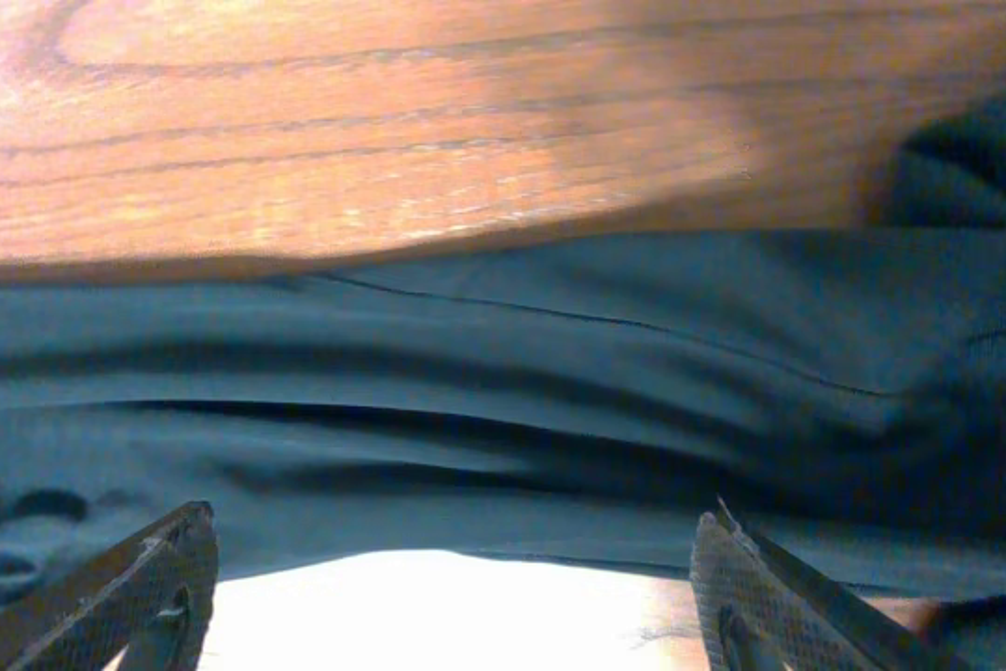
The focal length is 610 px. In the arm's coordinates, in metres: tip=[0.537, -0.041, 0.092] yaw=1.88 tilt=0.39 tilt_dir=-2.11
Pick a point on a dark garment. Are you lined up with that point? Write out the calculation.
Dark garment: at (509, 403)
Where the gripper would land: (542, 401)
Error right in the image ≈ -0.011 m
Error up in the image ≈ -0.001 m
Image right, in the arm's axes = (cos(yaw), sin(yaw)) = (cos(1.88), sin(1.88)) = (-0.304, 0.953)
Image up, in the arm's axes = (-sin(yaw), cos(yaw)) = (-0.953, -0.304)
Move = error right × image right + error up × image up = -0.011 × (-0.304, 0.953) + (-0.001) × (-0.953, -0.304) = (0.004, -0.010) m
New position = tip + move = (0.537, -0.041) + (0.004, -0.010) = (0.541, -0.051) m
Distance to move = √(0.004² + (-0.010)²) = 0.011 m
Lined up (within 0.02 m)? 0.011 < 0.02, so yes
